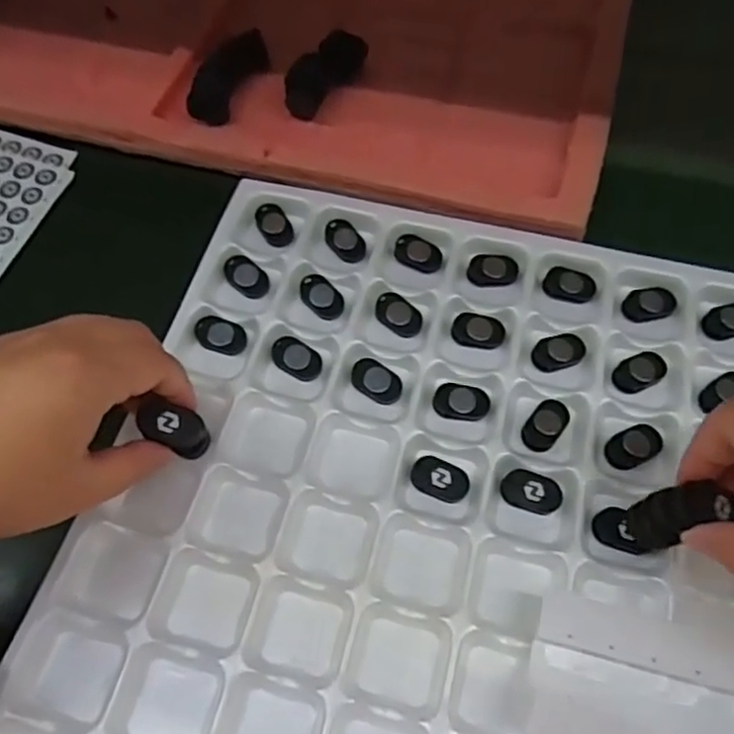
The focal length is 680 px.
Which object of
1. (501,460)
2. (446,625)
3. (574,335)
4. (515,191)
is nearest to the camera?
(446,625)

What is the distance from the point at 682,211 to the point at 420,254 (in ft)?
0.97

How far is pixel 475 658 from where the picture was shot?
0.30 metres

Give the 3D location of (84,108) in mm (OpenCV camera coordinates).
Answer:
(-189, -173, 453)

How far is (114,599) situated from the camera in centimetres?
32.2

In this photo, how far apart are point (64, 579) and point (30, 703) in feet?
0.17

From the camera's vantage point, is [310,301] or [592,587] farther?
[310,301]

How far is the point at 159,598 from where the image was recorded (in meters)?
0.31

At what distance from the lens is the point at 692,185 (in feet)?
1.84

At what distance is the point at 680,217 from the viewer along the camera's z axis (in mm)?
569

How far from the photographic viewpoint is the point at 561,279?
38.4 centimetres

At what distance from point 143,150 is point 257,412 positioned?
211mm

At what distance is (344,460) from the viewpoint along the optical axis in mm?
349

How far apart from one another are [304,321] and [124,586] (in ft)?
0.54

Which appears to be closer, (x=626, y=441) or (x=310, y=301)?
(x=626, y=441)

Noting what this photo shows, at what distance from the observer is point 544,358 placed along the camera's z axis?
364mm

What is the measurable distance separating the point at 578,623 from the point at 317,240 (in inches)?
9.78

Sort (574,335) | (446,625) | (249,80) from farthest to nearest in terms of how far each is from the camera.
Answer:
(249,80) → (574,335) → (446,625)

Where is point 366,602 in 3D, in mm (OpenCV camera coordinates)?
(0, 105, 301)

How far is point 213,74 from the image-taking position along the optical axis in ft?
1.54

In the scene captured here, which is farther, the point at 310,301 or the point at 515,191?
the point at 515,191

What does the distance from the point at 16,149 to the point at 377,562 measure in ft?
1.20

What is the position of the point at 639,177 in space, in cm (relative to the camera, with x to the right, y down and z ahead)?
(23.1, -16.0, 57.3)
